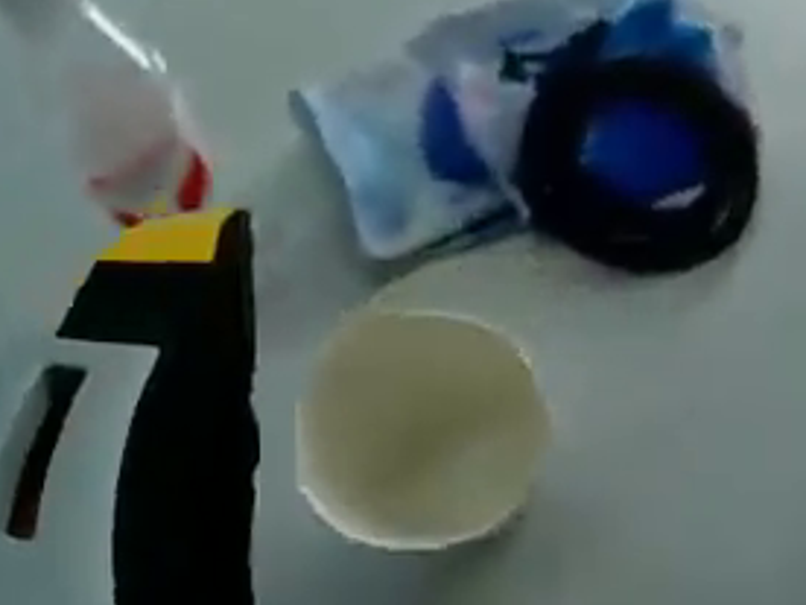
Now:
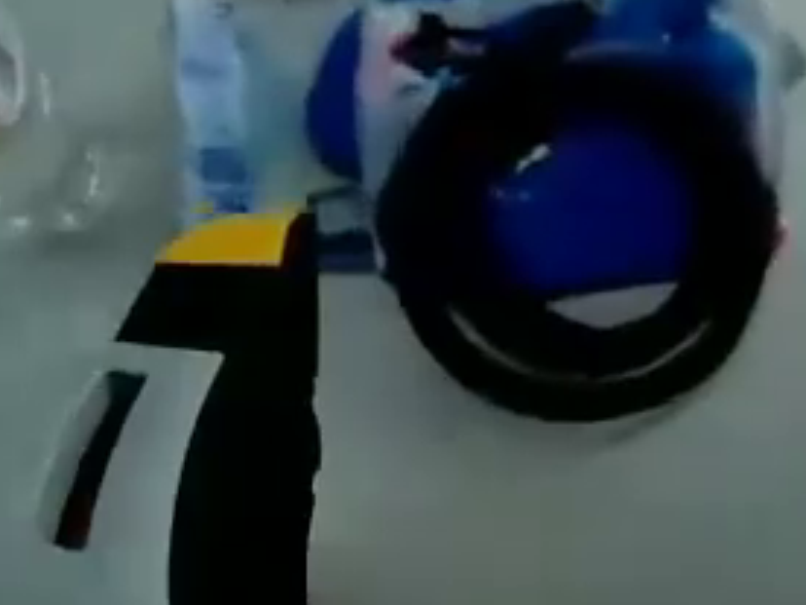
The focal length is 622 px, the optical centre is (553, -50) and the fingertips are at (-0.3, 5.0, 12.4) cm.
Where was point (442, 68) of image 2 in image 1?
[529, 78]
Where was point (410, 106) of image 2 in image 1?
[520, 105]
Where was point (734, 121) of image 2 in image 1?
[706, 72]
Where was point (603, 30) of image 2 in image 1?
[613, 43]
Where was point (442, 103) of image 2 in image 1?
[537, 100]
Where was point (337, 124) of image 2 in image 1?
[450, 150]
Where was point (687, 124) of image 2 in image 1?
[679, 83]
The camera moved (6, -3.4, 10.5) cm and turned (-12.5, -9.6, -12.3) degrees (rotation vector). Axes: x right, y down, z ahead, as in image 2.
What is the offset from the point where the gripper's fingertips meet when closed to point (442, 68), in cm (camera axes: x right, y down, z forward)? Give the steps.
Same point in image 1: (529, 78)
Lens distortion: small
Without the rotation = (529, 78) rotated by (12.5, 9.6, 12.3) degrees = (621, -55)
Shift in x = 621 - 442 = 179 px
Pixels from centre = 621 - 553 = 68 px
Depth = (focal length * move right - pixels from centre * move ahead) / shift = (622 * 6 - 68 * 10.5) / 179 = (3732 - 714) / 179 = 3018 / 179 = 16.9 cm
Right of the camera = (x - centre x) * depth / focal length = (442 - 553) * 16.9 / 622 = -3.0 cm
Down from the camera = (y - centre y) * depth / focal length = (68 - (-50)) * 16.9 / 622 = 3.2 cm
Offset = (right, down, depth) - fingertips = (-3.0, 3.2, 16.9) - (-0.3, 5.0, 12.4) = (-2.7, -1.8, 4.5) cm
Would closing now pinch that exact spot? no
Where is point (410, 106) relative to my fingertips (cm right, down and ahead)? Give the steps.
Same point in image 1: (520, 105)
Lens distortion: small
Without the rotation = (520, 105) rotated by (12.5, 9.6, 12.3) degrees = (606, -32)
Shift in x = 606 - 410 = 196 px
Pixels from centre = 606 - 553 = 53 px
Depth = (focal length * move right - pixels from centre * move ahead) / shift = (622 * 6 - 53 * 10.5) / 196 = (3732 - 556.5) / 196 = 3175.5 / 196 = 16.2 cm
Right of the camera ~ -3.9 cm
Down from the camera ~ 4.2 cm
Offset = (right, down, depth) - fingertips = (-3.9, 4.2, 16.2) - (-0.3, 5.0, 12.4) = (-3.6, -0.8, 3.8) cm
Would closing now pinch that exact spot? no
